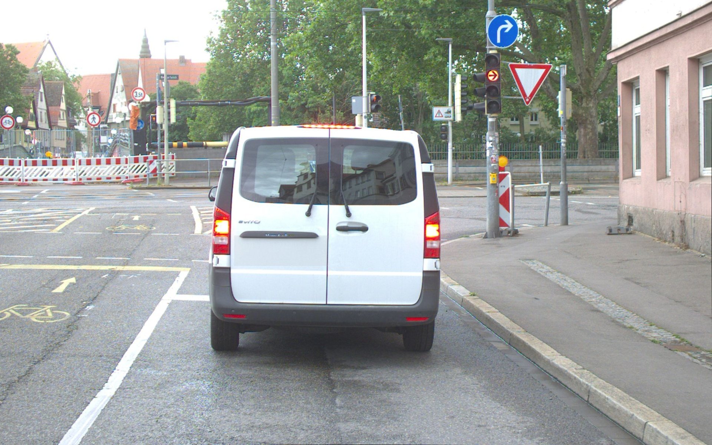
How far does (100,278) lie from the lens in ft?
53.5

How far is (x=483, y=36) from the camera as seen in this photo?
54780 mm

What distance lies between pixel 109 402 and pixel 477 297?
6219 millimetres

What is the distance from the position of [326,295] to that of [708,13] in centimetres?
1065

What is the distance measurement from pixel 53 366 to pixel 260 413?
2473 mm

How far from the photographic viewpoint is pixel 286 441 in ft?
24.1

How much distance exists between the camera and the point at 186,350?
11.0 meters

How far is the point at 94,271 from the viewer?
17015 mm

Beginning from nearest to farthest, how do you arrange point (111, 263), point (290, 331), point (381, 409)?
point (381, 409) < point (290, 331) < point (111, 263)

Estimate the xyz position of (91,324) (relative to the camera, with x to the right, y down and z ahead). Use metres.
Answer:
(-2.55, 1.03, 12.36)

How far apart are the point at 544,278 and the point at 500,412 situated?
8.09m

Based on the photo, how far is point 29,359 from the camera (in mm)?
10231

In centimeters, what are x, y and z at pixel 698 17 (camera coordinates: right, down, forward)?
(509, -294, 1875)

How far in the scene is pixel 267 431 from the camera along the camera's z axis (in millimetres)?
7638

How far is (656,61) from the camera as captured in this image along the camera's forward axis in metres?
22.2

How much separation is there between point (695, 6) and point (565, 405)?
12230mm

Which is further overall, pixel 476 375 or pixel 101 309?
pixel 101 309

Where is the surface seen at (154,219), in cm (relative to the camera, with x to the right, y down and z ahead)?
(-430, 3, 2741)

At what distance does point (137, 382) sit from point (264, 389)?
984 mm

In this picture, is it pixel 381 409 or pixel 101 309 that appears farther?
pixel 101 309

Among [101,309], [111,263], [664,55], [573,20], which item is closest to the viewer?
[101,309]

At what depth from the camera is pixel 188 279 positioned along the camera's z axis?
53.9ft

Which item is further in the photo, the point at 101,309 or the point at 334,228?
the point at 101,309
